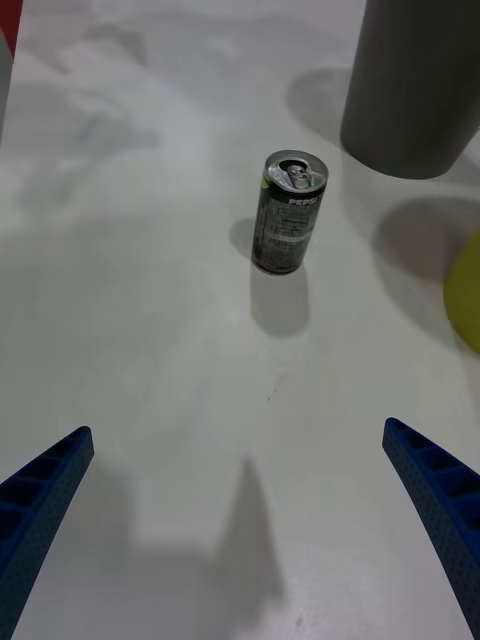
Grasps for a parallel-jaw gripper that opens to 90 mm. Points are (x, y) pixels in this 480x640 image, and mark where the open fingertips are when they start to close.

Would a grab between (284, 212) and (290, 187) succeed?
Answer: No

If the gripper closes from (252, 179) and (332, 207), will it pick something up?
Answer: Yes

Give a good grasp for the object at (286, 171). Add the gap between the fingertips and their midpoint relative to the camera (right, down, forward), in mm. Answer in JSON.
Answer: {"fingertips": [[247, 189], [331, 210]], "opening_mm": 73, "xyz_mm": [45, -104, 332]}

